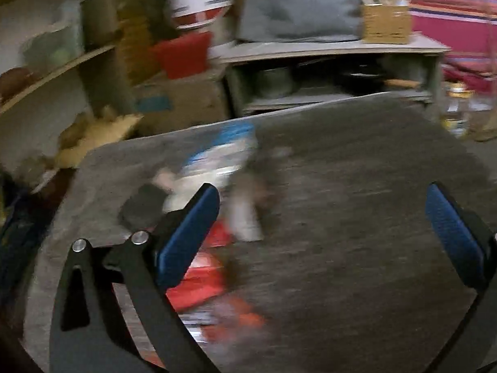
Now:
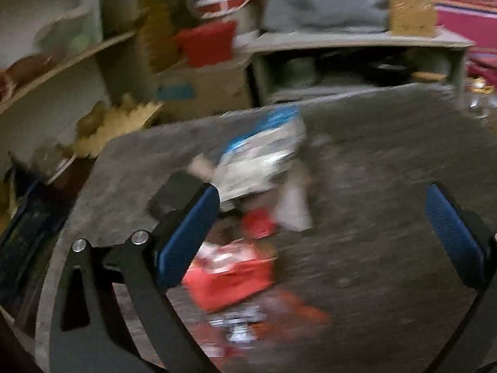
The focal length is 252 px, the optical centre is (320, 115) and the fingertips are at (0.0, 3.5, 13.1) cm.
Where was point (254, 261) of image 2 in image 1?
[207, 268]
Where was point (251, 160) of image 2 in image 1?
[204, 173]
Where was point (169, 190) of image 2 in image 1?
[138, 201]
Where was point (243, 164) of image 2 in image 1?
[197, 177]
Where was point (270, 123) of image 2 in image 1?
[225, 138]
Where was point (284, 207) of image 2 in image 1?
[234, 219]
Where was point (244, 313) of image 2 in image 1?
[196, 316]
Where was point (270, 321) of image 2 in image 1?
[219, 325]
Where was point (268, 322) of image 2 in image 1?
[218, 326]
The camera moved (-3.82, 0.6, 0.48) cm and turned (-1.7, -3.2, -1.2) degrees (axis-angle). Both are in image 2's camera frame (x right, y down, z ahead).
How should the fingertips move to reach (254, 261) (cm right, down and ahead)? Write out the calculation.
Same point in image 1: (207, 268)
Lens distortion: too large to triangulate
Estimated depth ≈ 17.2 cm
Right of the camera ≈ -5.3 cm
Down from the camera ≈ 11.7 cm
From the fingertips = (right, down, depth) - fingertips = (-5.3, 11.7, 17.2) - (0.0, 3.5, 13.1) = (-5.3, 8.2, 4.1) cm
Is that point where the fingertips would close? no
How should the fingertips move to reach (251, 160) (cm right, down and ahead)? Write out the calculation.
Same point in image 1: (204, 173)
Lens distortion: too large to triangulate
Estimated depth ≈ 25.0 cm
Right of the camera ≈ -7.1 cm
Down from the camera ≈ 4.6 cm
From the fingertips = (right, down, depth) - fingertips = (-7.1, 4.6, 25.0) - (0.0, 3.5, 13.1) = (-7.1, 1.1, 11.9) cm
Is that point where the fingertips would close? no
